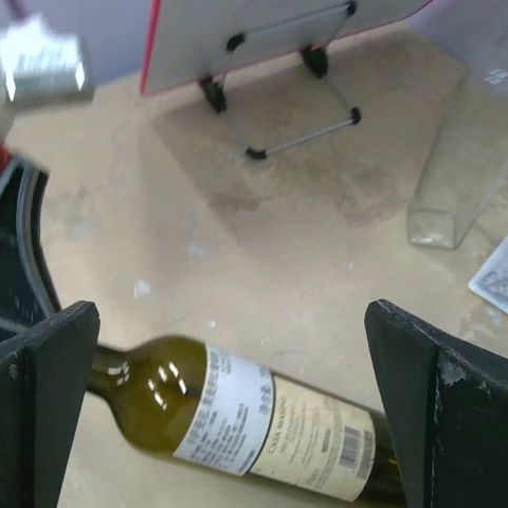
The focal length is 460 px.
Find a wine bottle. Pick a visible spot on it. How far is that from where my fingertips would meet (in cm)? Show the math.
Where the fingertips would meet: at (231, 308), depth ≈ 15.0 cm
Wine bottle: at (210, 412), depth ≈ 25.4 cm
Ahead = object depth - fingertip depth = 25.4 - 15.0 = 10.4 cm
Right of the fingertips ≈ -1.3 cm
Down from the fingertips ≈ 6.8 cm
Straight-line distance = sqrt(ahead^2 + right^2 + down^2) = sqrt(10.4^2 + (-1.3)^2 + 6.8^2) = 12.5 cm
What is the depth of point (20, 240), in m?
0.220
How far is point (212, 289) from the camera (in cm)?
46.2
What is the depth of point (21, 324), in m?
0.226
